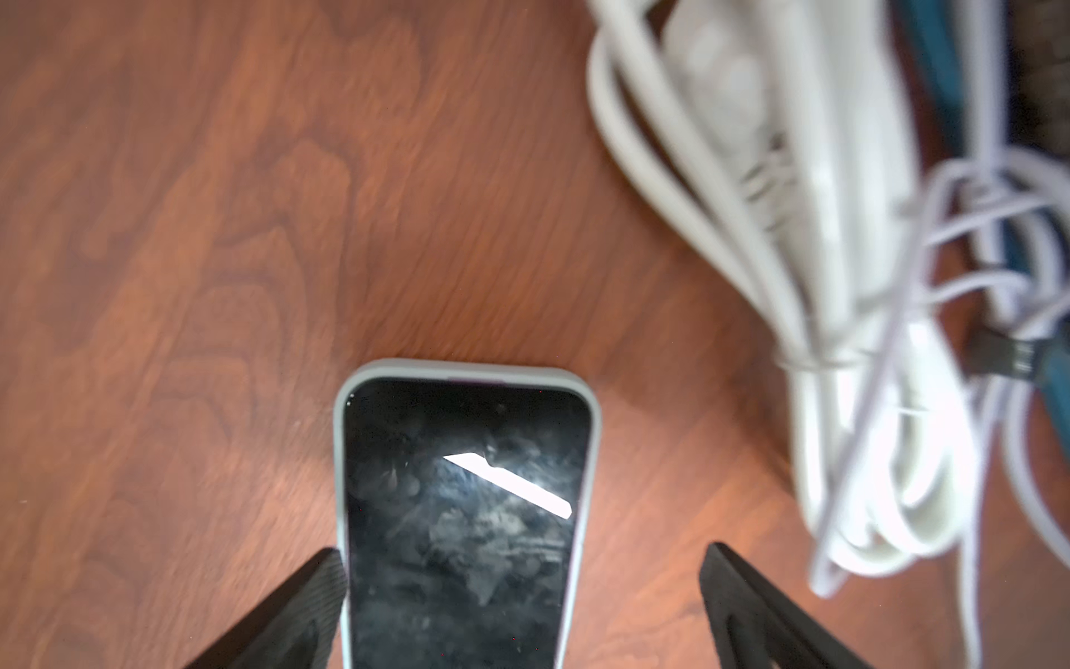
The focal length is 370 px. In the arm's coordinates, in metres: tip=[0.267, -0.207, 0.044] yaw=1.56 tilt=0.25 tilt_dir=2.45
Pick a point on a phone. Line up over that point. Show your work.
Phone: pixel (466, 447)
Where the gripper would land: (517, 495)
Error right in the picture: about -0.014 m
Error up in the picture: about 0.017 m
Picture right, in the arm's axes = (cos(yaw), sin(yaw)) = (cos(1.56), sin(1.56)) = (0.011, 1.000)
Picture up, in the arm's axes = (-sin(yaw), cos(yaw)) = (-1.000, 0.011)
Move = error right * picture right + error up * picture up = -0.014 * (0.011, 1.000) + 0.017 * (-1.000, 0.011) = (-0.017, -0.014) m
Goal = tip + move = (0.267, -0.207) + (-0.017, -0.014) = (0.250, -0.221) m
Length of the move = sqrt((-0.017)^2 + (-0.014)^2) = 0.022 m
Lined up before the move (within 0.02 m)? 0.022 >= 0.02, so no
